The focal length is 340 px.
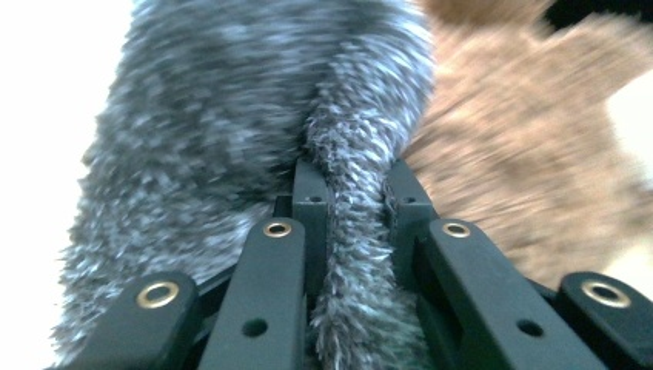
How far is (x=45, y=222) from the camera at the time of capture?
150 millimetres

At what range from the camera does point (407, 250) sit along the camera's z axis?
8.1cm

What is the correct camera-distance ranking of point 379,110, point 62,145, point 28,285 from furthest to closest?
point 62,145 > point 28,285 > point 379,110

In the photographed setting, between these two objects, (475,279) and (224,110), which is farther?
(224,110)

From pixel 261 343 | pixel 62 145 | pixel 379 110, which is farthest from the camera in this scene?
pixel 62 145

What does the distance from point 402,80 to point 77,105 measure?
188 millimetres

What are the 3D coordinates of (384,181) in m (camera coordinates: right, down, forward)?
(0.016, -0.001, 0.092)

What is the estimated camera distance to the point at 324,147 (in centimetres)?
9.6

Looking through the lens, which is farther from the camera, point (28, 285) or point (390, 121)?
point (28, 285)

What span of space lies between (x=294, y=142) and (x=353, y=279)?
5.0 centimetres

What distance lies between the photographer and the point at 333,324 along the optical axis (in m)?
0.08

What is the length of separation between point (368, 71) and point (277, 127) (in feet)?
0.11

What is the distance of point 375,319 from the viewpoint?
0.246 feet

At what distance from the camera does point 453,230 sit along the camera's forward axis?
0.08 meters

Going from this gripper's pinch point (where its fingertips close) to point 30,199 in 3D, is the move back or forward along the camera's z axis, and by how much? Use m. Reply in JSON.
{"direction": "forward", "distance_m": 0.046}

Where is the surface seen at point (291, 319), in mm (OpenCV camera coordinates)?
(-6, 21, 53)

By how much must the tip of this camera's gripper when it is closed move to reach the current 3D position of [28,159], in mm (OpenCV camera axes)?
(-152, -8, 56)

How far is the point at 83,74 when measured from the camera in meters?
0.20

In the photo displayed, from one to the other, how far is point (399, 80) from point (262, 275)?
2.73 inches

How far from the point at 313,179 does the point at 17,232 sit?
5.65 inches

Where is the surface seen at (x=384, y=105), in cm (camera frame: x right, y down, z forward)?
(1.7, -2.3, 9.7)

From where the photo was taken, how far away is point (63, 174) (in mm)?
164

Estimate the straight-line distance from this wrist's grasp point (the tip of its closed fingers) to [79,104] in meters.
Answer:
0.17

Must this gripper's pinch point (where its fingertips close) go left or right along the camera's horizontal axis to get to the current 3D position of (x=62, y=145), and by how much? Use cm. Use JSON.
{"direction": "left", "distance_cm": 14.3}

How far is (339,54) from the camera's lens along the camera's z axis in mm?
99

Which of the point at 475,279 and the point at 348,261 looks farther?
the point at 348,261

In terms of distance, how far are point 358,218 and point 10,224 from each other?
6.24 inches
